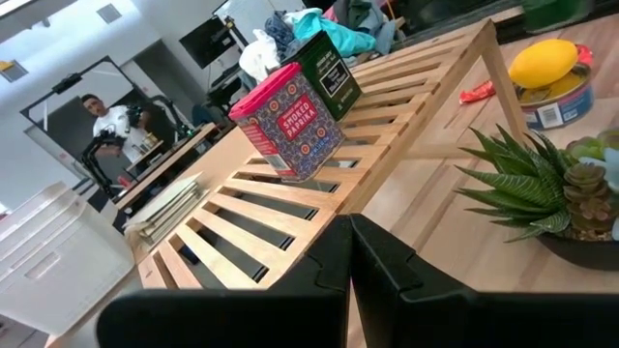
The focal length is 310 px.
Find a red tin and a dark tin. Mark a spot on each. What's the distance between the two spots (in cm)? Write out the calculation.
Red tin: pixel (289, 122), depth ~ 26.2 cm
Dark tin: pixel (329, 67), depth ~ 32.6 cm
Gap across the image ~ 7.8 cm
Depth gap = 32.6 - 26.2 = 6.4 cm
Total distance = sqrt(gap across the image**2 + depth gap**2) = sqrt(7.8**2 + 6.4**2) = 10.1 cm
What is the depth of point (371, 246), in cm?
7.8
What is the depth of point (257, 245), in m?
0.244
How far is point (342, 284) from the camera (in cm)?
6.2
